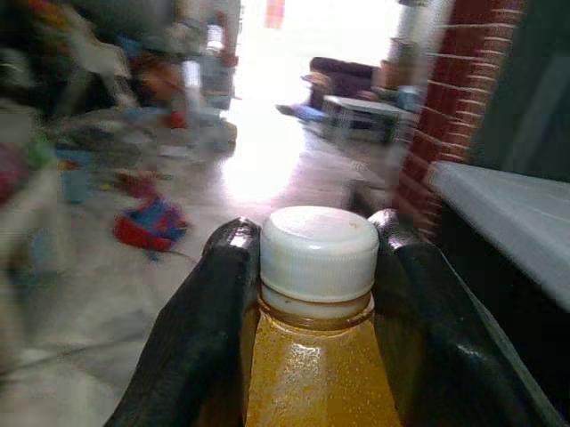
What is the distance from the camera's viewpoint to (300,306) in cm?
8.0

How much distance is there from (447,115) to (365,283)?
0.609 meters

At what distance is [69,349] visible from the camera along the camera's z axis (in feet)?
3.207

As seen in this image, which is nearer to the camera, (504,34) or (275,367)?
(275,367)

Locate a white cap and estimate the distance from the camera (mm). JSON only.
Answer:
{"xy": [319, 249], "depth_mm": 76}

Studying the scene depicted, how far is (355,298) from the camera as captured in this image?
0.264 feet

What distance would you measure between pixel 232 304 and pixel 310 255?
0.068ft

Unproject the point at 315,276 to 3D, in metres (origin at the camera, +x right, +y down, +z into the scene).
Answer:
(0.007, 0.014, 0.077)

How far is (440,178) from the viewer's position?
56.7 centimetres

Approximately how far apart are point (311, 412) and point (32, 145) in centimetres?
113.7

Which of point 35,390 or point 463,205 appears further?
point 35,390

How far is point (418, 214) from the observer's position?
2.237 feet

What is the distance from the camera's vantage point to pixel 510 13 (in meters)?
0.523

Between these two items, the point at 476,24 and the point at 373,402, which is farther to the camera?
the point at 476,24

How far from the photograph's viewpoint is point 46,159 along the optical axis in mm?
1013

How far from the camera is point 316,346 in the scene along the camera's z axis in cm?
8.4

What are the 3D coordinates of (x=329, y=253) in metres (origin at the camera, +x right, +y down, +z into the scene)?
(0.010, 0.009, 0.076)
